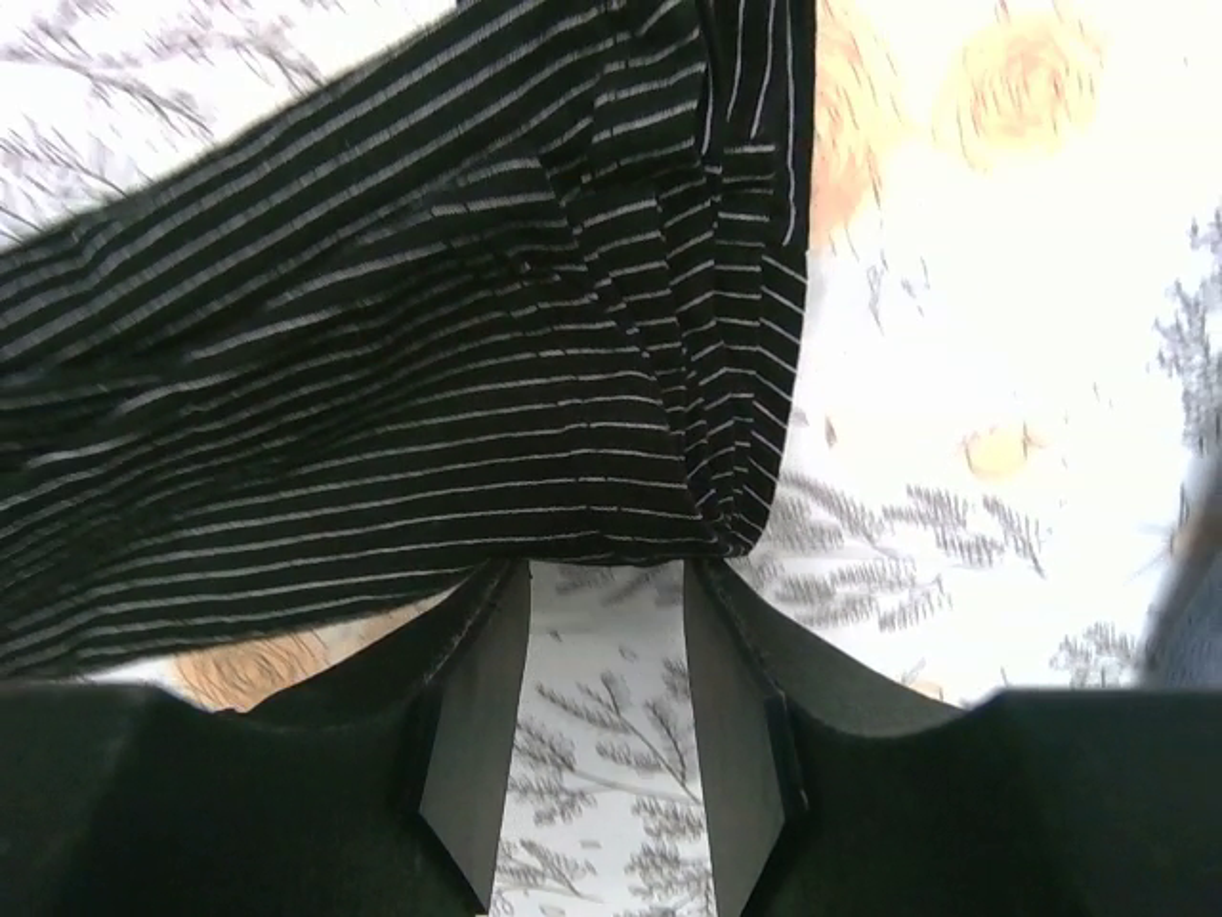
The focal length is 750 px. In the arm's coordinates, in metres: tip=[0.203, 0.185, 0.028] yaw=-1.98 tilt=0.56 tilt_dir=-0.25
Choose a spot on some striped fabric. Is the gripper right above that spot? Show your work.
Striped fabric: pixel (468, 314)
Where the gripper would land: (611, 537)
Offset right in the image ~ -0.028 m
Offset up in the image ~ 0.047 m
Image right, in the arm's axes = (cos(yaw), sin(yaw)) = (cos(-1.98), sin(-1.98)) = (-0.398, -0.917)
Image up, in the arm's axes = (-sin(yaw), cos(yaw)) = (0.917, -0.398)
Move = offset right * image right + offset up * image up = -0.028 * (-0.398, -0.917) + 0.047 * (0.917, -0.398) = (0.054, 0.007) m
Goal = tip + move = (0.203, 0.185) + (0.054, 0.007) = (0.257, 0.192) m
Length of the move = sqrt(0.054**2 + 0.007**2) = 0.054 m
Lined up (within 0.02 m)? 0.054 >= 0.02, so no
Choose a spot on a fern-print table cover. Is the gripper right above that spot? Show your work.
Fern-print table cover: pixel (1007, 400)
Where the gripper would land: (611, 537)
Offset right in the image ~ 0.079 m
Offset up in the image ~ 0.030 m
Image right, in the arm's axes = (cos(yaw), sin(yaw)) = (cos(-1.98), sin(-1.98)) = (-0.398, -0.917)
Image up, in the arm's axes = (-sin(yaw), cos(yaw)) = (0.917, -0.398)
Move = offset right * image right + offset up * image up = 0.079 * (-0.398, -0.917) + 0.030 * (0.917, -0.398) = (-0.004, -0.084) m
Goal = tip + move = (0.203, 0.185) + (-0.004, -0.084) = (0.199, 0.101) m
Length of the move = sqrt((-0.004)**2 + (-0.084)**2) = 0.084 m
Lined up (within 0.02 m)? 0.084 >= 0.02, so no
